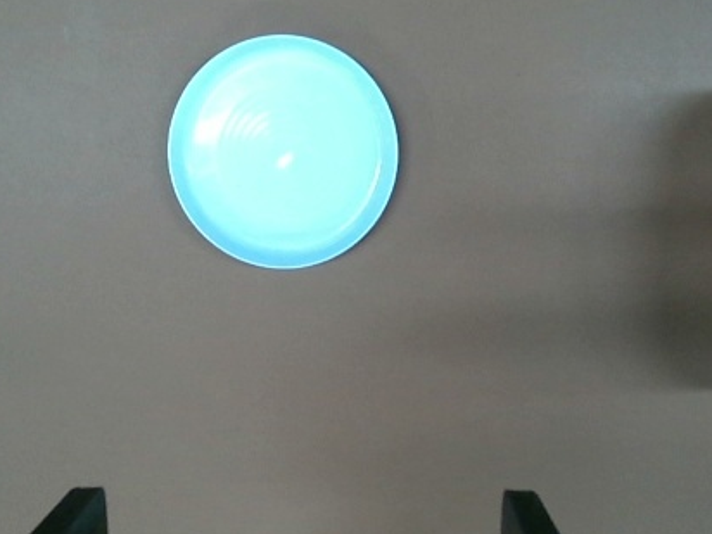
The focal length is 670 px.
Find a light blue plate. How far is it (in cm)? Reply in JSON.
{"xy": [284, 137], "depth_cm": 55.0}
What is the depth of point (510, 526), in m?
0.141
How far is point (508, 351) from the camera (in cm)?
58.5
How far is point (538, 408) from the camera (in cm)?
59.4
